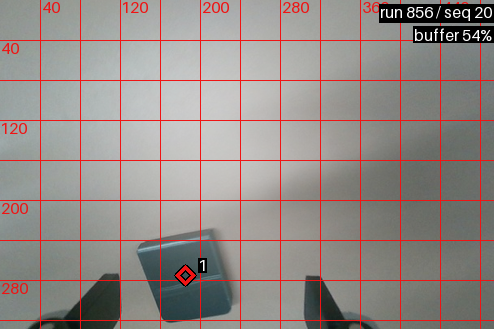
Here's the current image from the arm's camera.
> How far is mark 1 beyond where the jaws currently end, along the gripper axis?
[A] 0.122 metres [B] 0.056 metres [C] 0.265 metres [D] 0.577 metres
[A] 0.122 metres
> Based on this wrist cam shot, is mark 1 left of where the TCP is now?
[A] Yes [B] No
[A] Yes
